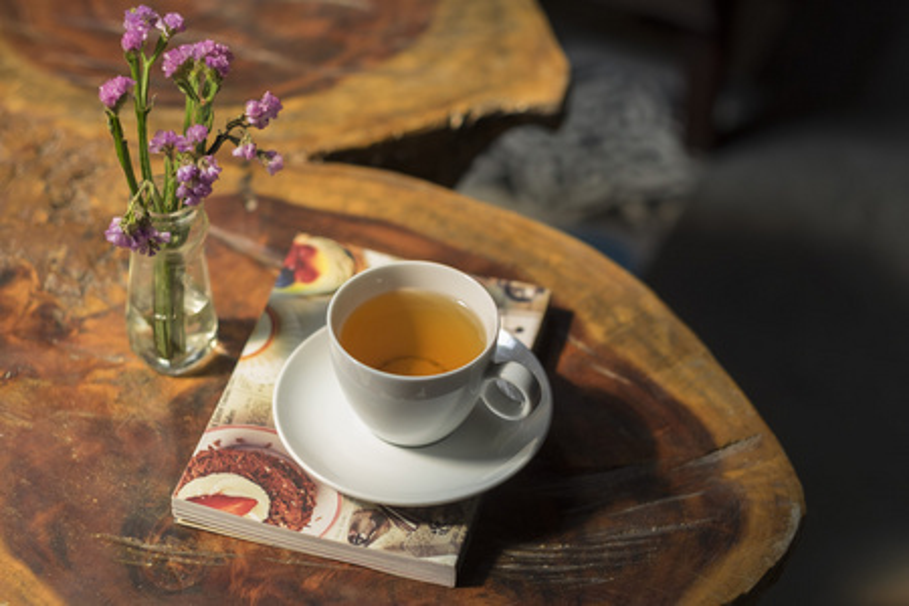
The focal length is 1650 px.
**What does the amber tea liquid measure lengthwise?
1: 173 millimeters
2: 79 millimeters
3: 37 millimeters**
2

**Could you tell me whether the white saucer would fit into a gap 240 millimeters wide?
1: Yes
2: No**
1

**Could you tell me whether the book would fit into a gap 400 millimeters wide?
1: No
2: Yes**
2

